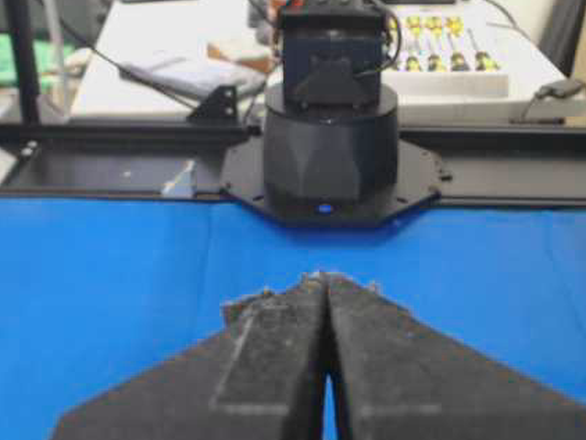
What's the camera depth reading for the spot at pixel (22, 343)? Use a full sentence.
Relative to the camera, the spot at pixel (22, 343) sits at a depth of 52.1 centimeters.
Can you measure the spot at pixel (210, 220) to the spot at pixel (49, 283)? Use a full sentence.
The spot at pixel (210, 220) and the spot at pixel (49, 283) are 12.6 centimeters apart.
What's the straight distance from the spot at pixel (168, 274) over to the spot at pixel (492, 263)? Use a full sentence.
The Euclidean distance from the spot at pixel (168, 274) to the spot at pixel (492, 263) measures 21.3 centimeters.
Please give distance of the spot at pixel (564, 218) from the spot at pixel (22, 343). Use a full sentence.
The estimated distance from the spot at pixel (22, 343) to the spot at pixel (564, 218) is 38.2 centimeters.
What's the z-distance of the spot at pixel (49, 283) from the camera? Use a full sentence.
In camera coordinates, the spot at pixel (49, 283) has a depth of 57.8 centimeters.
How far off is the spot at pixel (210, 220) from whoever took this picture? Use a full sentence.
The spot at pixel (210, 220) appears at a camera distance of 64.9 centimeters.
